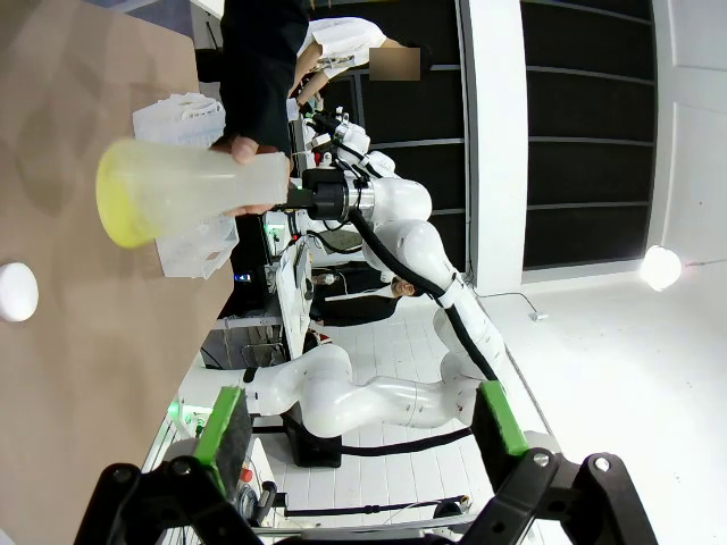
Q1. does the spot at pixel 230,447 sit closer to the lens than the spot at pixel 414,320 does
A1. Yes

Q2. What's the distance to the spot at pixel 559,219 from the camera position? Reply in plain English.
A2. Depth: 487.7cm.

Q3. Can you tell how far the spot at pixel 63,279 is from the camera? Reply in plain English.
A3. About 35.5cm from the camera.

Q4. Can you measure the spot at pixel 414,320 to the spot at pixel 669,99? Reply in plain English.
A4. About 449.5cm, straight-line.

Q5. I wonder if the spot at pixel 669,99 is further away from the camera than the spot at pixel 44,86.
A5. Yes

